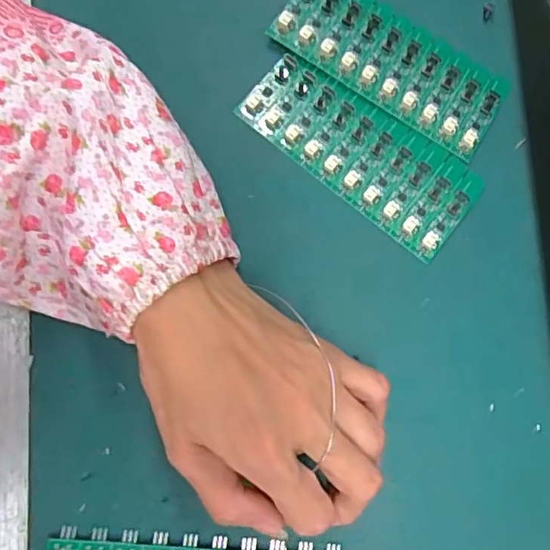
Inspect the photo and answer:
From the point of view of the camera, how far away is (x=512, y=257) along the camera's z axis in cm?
30.0

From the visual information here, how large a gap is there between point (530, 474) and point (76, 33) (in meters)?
0.332

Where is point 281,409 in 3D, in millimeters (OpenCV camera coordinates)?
(4, 55, 224)

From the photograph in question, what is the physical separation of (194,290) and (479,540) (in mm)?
198

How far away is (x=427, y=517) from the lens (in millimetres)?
281

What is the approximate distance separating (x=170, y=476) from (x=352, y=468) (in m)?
0.100

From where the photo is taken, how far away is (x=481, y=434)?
28.8 cm

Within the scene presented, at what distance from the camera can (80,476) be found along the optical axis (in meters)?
0.281

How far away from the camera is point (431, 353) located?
0.296m

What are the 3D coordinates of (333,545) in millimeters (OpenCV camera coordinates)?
(31, 136, 273)

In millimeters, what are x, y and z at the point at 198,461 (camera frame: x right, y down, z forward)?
(-30, 78, 236)

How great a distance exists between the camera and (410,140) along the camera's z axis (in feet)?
1.020

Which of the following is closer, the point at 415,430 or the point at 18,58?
the point at 18,58

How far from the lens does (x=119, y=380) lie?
11.35 inches

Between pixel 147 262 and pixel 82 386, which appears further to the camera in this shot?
pixel 82 386

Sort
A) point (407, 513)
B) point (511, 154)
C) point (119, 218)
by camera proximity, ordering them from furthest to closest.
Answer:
1. point (511, 154)
2. point (407, 513)
3. point (119, 218)

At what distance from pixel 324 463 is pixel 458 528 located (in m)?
0.105

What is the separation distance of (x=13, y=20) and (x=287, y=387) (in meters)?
0.204

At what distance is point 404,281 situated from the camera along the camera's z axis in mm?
300

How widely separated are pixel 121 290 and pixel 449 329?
172 mm

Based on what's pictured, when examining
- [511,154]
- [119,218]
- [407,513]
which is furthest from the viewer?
[511,154]

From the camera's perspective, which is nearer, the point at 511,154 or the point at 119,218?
the point at 119,218

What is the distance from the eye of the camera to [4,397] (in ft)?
0.948
